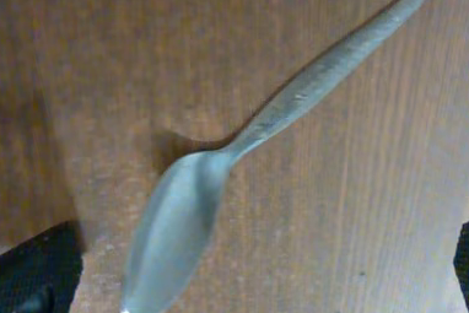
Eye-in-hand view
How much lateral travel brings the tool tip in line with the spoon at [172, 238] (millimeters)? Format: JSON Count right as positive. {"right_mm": -26}
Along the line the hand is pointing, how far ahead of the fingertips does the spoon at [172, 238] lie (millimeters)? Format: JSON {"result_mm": 11}
